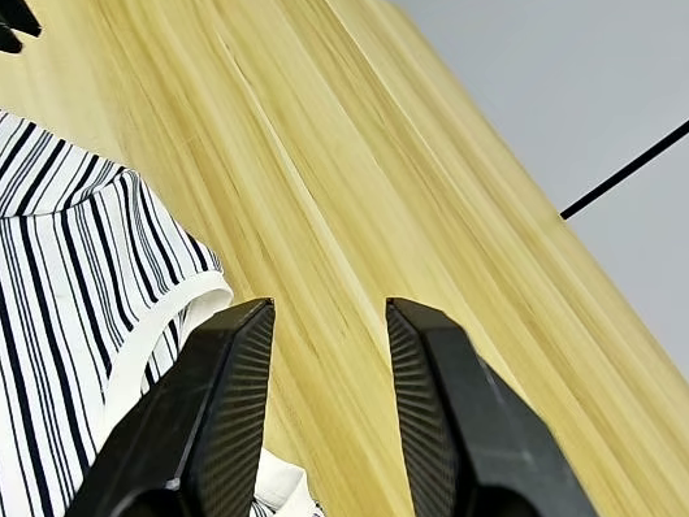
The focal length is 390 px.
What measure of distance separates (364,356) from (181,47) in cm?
34.0

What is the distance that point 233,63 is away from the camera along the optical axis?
42.7 centimetres

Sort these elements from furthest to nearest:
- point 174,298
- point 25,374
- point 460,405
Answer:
1. point 174,298
2. point 25,374
3. point 460,405

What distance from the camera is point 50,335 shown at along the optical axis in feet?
0.62

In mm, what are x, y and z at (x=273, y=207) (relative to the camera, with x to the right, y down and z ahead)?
(-60, -43, 336)

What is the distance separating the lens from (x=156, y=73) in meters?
0.35

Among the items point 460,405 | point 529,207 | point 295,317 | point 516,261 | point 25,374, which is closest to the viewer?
point 460,405

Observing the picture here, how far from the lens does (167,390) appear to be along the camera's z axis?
6.2 cm

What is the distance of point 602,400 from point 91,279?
0.52 m

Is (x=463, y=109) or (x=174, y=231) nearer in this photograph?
(x=174, y=231)

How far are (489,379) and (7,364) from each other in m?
0.21

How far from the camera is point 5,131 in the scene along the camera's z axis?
0.742 feet

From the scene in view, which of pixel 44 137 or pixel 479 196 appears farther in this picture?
pixel 479 196

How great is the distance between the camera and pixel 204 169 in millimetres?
317

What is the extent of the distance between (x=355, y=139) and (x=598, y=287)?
0.46m

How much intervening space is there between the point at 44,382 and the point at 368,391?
0.19 meters

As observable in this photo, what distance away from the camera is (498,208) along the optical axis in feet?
1.97

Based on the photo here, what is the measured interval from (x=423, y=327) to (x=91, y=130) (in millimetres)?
298

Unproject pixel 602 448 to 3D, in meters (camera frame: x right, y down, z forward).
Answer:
(0.262, 0.194, 0.394)

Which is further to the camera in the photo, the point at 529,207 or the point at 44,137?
the point at 529,207

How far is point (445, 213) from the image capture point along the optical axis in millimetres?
498

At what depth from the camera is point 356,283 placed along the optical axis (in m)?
0.34

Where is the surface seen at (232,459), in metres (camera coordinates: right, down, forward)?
(-0.019, 0.034, 0.064)
